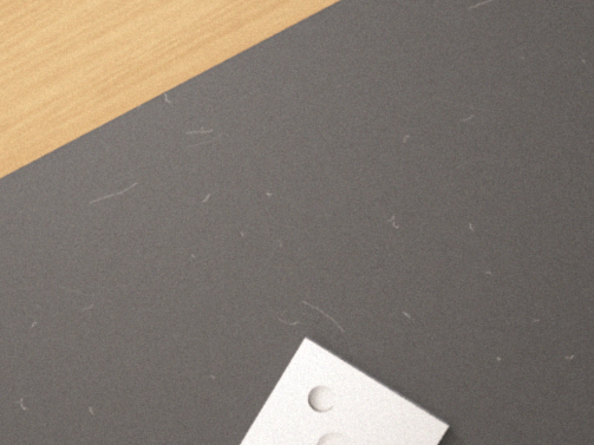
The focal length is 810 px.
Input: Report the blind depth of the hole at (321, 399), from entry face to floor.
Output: 1.2 cm.
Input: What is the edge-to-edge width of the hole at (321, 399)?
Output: 1.5 cm.
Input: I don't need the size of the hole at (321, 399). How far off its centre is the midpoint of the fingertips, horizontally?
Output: 3.3 cm.
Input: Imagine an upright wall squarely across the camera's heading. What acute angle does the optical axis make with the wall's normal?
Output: 84°.
